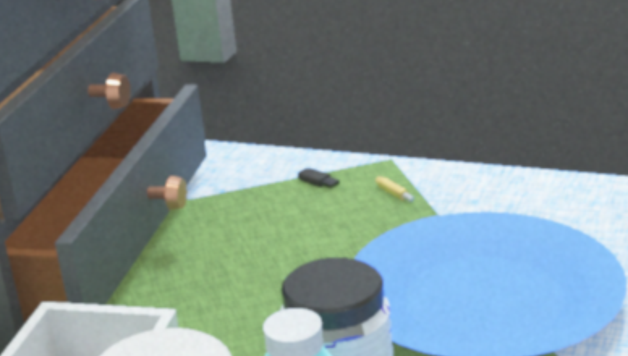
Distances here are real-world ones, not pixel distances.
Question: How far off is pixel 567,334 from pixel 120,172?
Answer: 35 centimetres

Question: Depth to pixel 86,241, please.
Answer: 78 centimetres

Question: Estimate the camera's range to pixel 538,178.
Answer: 97 centimetres

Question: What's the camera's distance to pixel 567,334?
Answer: 74 centimetres

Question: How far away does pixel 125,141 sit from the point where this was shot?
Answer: 103 centimetres

